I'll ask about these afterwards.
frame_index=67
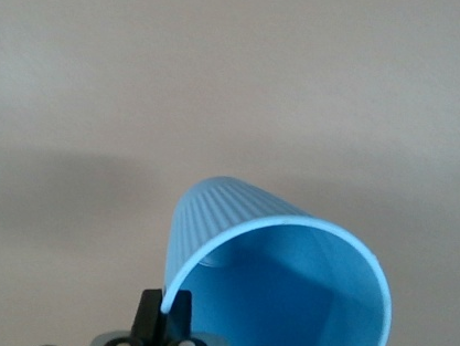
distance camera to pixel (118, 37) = 36.2 centimetres
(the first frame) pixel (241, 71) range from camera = 38.2 centimetres
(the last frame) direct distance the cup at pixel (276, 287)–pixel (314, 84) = 22.2 centimetres
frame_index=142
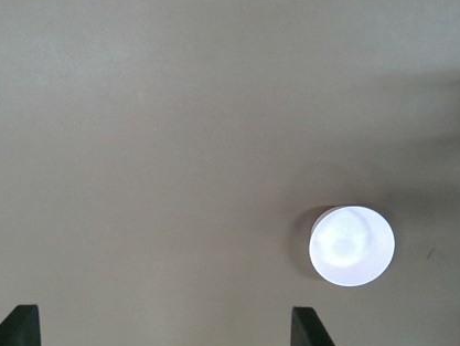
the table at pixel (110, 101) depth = 61.0 centimetres
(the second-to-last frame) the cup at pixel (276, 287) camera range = 23.0 centimetres
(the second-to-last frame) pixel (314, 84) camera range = 39.4 centimetres
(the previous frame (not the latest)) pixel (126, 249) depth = 38.9 centimetres
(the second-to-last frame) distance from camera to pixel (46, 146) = 36.5 centimetres
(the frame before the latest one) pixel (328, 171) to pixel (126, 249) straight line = 20.0 centimetres
